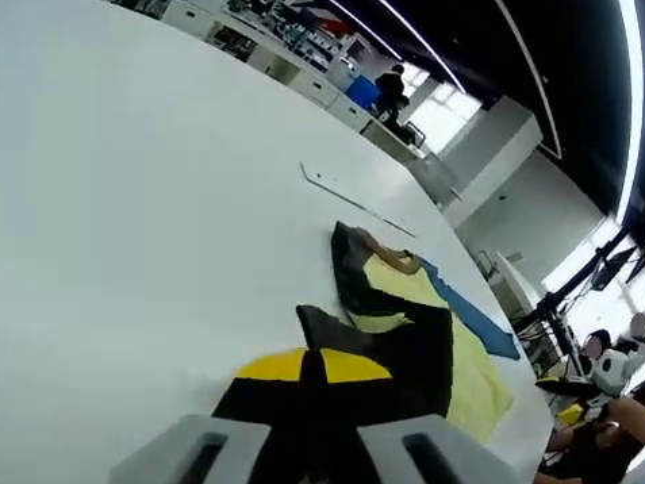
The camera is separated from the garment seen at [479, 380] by 317 millimetres.
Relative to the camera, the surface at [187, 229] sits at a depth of 203 millimetres.
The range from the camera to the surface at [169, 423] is 107 millimetres.
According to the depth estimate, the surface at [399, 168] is 1092 millimetres from the camera.
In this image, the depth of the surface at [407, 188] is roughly 907 millimetres.
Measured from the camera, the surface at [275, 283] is 230 millimetres away.
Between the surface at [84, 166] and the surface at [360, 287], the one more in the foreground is the surface at [84, 166].
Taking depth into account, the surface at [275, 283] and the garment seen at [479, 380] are 314 millimetres apart.
